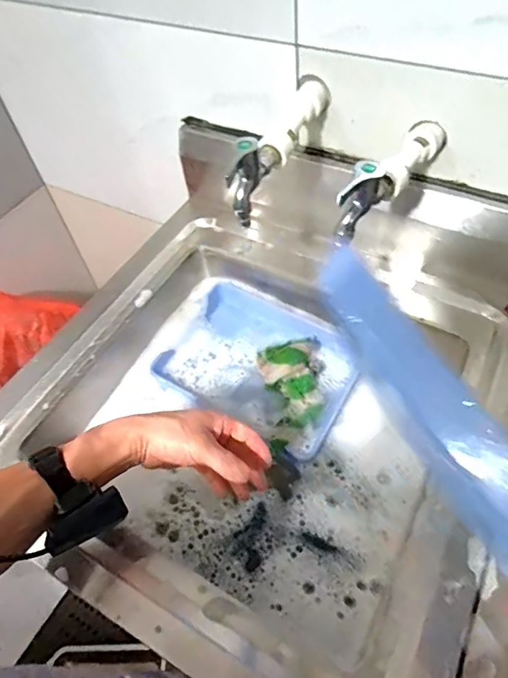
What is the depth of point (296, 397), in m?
0.671
